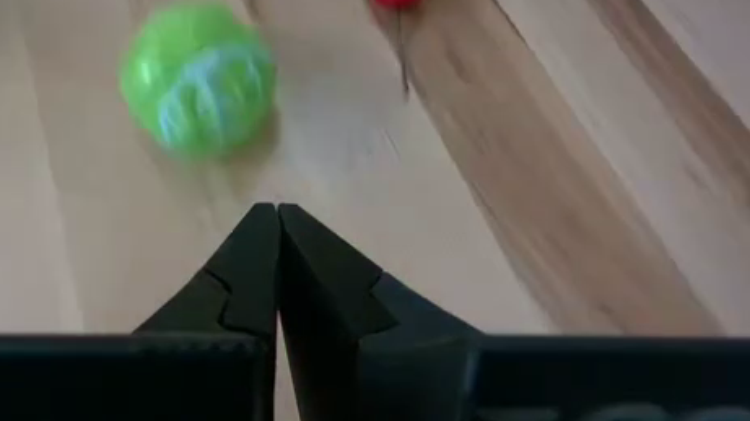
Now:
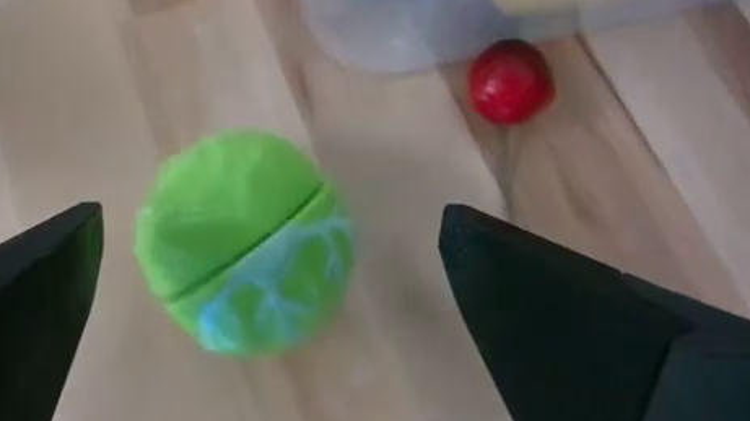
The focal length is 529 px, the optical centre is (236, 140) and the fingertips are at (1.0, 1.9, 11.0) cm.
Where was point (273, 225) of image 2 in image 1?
[208, 42]
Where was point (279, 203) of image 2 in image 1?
[213, 33]
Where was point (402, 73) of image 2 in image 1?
out of view
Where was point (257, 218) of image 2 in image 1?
[198, 40]
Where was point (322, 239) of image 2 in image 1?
[249, 62]
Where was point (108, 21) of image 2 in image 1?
out of view
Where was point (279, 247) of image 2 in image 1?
[212, 56]
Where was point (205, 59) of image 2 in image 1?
out of view
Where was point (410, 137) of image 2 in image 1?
[331, 28]
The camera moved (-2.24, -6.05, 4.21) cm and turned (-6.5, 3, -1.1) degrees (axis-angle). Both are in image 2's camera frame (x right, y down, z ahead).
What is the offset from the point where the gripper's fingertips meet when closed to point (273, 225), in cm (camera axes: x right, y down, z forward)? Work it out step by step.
In image 1: (208, 42)
Lens distortion: small
Without the rotation = (208, 42) rotated by (6.5, -3, 1.1) degrees = (181, -23)
Parallax in y = -23 - 225 = -248 px
Pixels from centre = -23 - 140 = -163 px
Depth = (focal length * move down - pixels from centre * move ahead) / parallax = (529 * (-6.05) - (-163) * 4.21) / (-248) = (-3200.45 - (-686.23)) / (-248) = -2514.22 / (-248) = 10.1 cm
Right of the camera = (x - centre x) * depth / focal length = (273 - 236) * 10.1 / 529 = 0.7 cm
Down from the camera = (y - centre y) * depth / focal length = (225 - 140) * 10.1 / 529 = 1.6 cm
Offset = (right, down, depth) - fingertips = (0.7, 1.6, 10.1) - (1.0, 1.9, 11.0) = (-0.3, -0.3, -0.9) cm
If I closed now, would that point be between the fingertips? yes
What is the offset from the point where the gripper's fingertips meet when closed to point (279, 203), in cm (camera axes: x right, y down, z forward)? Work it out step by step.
In image 1: (213, 33)
Lens distortion: small
Without the rotation = (213, 33) rotated by (6.5, -3, 1.1) degrees = (187, -32)
Parallax in y = -32 - 203 = -235 px
Pixels from centre = -32 - 140 = -172 px
Depth = (focal length * move down - pixels from centre * move ahead) / parallax = (529 * (-6.05) - (-172) * 4.21) / (-235) = (-3200.45 - (-724.12)) / (-235) = -2476.33 / (-235) = 10.5 cm
Right of the camera = (x - centre x) * depth / focal length = (279 - 236) * 10.5 / 529 = 0.9 cm
Down from the camera = (y - centre y) * depth / focal length = (203 - 140) * 10.5 / 529 = 1.3 cm
Offset = (right, down, depth) - fingertips = (0.9, 1.3, 10.5) - (1.0, 1.9, 11.0) = (-0.1, -0.6, -0.5) cm
If I closed now, would that point be between the fingertips? yes
